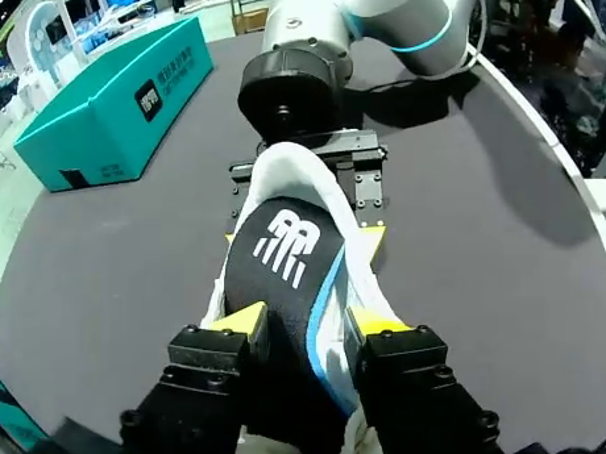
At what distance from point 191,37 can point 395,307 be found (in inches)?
22.73

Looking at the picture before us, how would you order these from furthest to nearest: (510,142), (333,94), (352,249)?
(510,142), (333,94), (352,249)

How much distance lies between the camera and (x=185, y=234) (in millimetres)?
286

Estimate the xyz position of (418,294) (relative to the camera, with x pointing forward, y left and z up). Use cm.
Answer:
(21.4, -9.5, -5.8)

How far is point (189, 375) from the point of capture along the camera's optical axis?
7.5 centimetres

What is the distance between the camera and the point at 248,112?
188 mm

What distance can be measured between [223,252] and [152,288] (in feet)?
0.29

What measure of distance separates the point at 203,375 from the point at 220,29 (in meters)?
4.31

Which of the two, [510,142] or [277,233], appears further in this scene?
[510,142]

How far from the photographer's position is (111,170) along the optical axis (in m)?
0.34

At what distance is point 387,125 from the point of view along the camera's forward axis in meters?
0.34

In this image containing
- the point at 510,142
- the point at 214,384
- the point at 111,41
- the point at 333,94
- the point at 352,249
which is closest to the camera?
the point at 214,384

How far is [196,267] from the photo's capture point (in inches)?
10.30

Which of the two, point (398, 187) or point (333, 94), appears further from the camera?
point (398, 187)

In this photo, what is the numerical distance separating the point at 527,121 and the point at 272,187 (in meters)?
0.42

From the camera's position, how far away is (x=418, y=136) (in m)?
0.32

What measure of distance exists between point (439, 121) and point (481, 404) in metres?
0.34

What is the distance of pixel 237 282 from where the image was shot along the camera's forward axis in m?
0.15

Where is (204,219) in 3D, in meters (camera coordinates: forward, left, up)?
(0.294, 0.108, 0.007)

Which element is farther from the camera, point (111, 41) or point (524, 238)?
point (111, 41)

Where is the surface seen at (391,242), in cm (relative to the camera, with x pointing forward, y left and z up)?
(24.5, -8.0, -1.5)

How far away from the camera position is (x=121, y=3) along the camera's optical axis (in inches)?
136.23

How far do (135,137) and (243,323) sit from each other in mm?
356
